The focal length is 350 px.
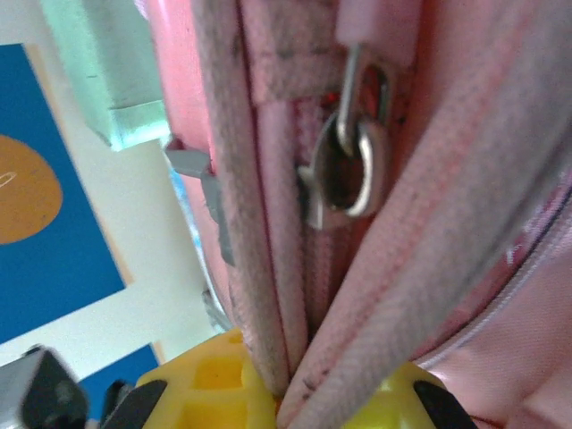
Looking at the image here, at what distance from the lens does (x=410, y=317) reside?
0.151ft

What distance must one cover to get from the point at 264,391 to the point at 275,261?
2.3 centimetres

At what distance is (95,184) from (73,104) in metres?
0.128

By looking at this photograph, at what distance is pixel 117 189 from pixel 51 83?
0.600 feet

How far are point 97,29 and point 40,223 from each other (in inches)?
14.08

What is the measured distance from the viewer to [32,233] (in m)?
0.539

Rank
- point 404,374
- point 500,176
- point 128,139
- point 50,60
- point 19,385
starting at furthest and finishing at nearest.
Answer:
point 50,60, point 128,139, point 19,385, point 404,374, point 500,176

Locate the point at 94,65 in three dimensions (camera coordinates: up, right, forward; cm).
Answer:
(14.3, -18.2, 33.3)

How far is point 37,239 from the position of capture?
54.4cm

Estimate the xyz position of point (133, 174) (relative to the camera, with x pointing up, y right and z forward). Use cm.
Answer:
(6.8, -25.8, 59.9)

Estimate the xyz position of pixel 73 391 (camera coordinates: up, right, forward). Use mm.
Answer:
(-85, -102, 168)

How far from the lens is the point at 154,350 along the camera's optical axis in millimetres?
674

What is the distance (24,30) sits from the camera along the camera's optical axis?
1.632 feet

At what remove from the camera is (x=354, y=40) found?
50mm

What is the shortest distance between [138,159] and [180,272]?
0.224 meters

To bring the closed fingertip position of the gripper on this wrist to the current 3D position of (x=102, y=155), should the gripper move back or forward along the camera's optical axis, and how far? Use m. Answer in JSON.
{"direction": "forward", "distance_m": 0.477}

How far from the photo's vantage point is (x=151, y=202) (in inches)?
24.50

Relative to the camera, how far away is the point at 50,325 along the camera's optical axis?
57.1 cm

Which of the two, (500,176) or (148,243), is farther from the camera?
(148,243)

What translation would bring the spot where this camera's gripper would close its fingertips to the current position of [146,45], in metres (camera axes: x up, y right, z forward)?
(0.200, -0.137, 0.249)

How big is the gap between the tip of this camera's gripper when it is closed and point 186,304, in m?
0.647

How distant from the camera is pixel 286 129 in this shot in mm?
51

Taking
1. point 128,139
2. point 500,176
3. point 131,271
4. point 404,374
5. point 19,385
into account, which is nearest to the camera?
point 500,176

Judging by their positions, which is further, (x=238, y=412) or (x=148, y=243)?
(x=148, y=243)

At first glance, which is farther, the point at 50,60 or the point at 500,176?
the point at 50,60

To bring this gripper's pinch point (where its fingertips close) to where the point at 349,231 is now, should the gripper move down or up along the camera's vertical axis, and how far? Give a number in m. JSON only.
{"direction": "up", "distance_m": 0.031}
